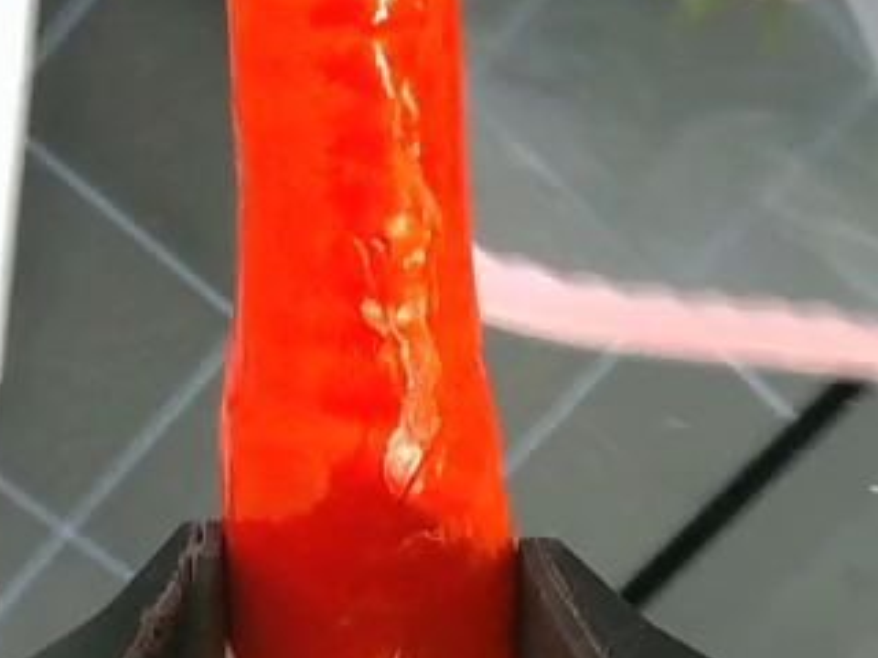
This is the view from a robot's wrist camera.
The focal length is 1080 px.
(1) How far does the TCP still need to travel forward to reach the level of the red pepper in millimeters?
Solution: The red pepper is 16 mm ahead.
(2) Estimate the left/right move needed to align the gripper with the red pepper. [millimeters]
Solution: 3 mm to the left to line up with the red pepper.
